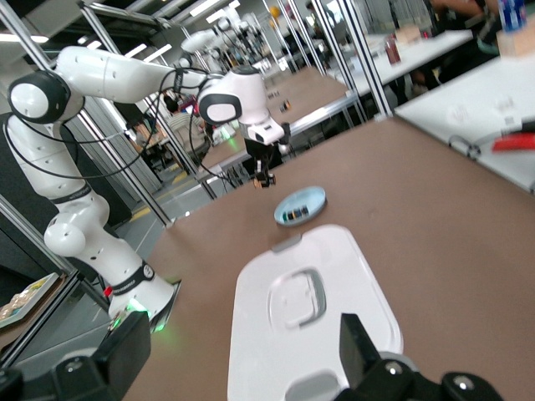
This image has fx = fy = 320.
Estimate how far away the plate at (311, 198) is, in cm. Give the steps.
Physical size ≈ 18.6 cm
Opposite edges: (274, 218), (325, 196)
Apparent size = √((325 − 274)² + (218 − 196)²) = 56 px
Depth = focal length × physical size ÷ apparent size = 320 × 18.6 ÷ 56 = 106.3 cm
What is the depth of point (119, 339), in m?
0.120
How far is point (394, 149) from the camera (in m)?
1.118
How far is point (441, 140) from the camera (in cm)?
101.4
